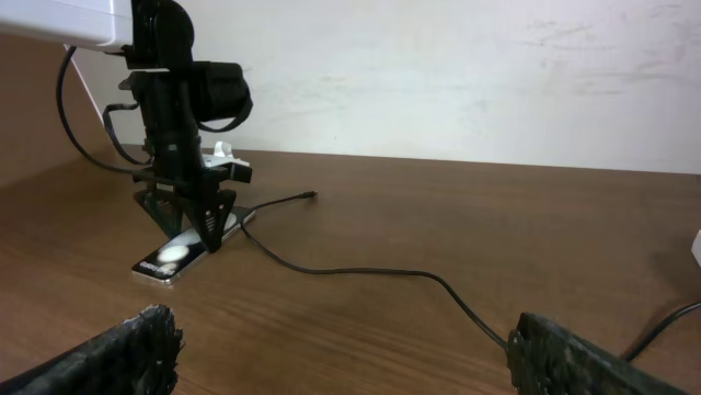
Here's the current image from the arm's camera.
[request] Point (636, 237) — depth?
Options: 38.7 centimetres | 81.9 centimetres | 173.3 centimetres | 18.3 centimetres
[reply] 38.7 centimetres
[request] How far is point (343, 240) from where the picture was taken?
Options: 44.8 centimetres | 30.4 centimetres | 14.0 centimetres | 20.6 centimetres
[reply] 44.8 centimetres
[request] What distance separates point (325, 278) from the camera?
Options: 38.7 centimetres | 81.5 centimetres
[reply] 38.7 centimetres
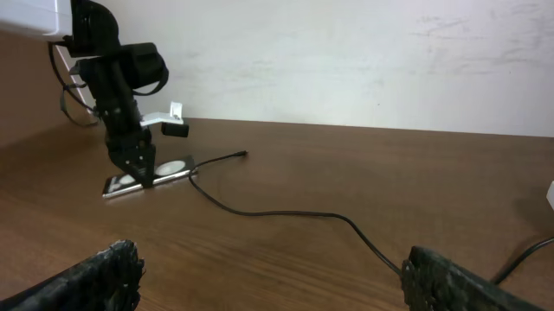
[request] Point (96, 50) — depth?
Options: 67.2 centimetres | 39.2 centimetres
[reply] 39.2 centimetres
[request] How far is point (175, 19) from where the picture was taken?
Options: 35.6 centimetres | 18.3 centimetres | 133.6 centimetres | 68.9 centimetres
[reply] 68.9 centimetres
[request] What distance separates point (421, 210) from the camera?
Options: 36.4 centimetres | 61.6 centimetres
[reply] 36.4 centimetres
